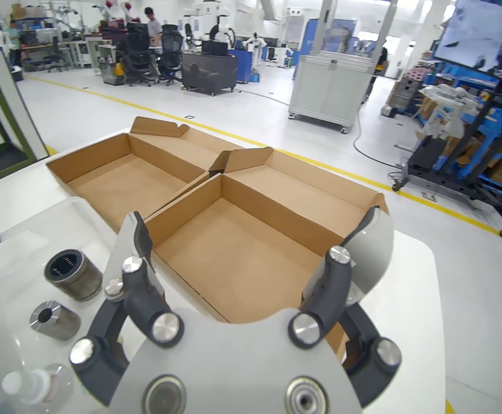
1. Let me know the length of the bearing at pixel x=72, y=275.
About 3.2 inches
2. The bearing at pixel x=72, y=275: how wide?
About 2.1 inches
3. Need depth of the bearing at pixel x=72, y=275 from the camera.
About 9.2 inches
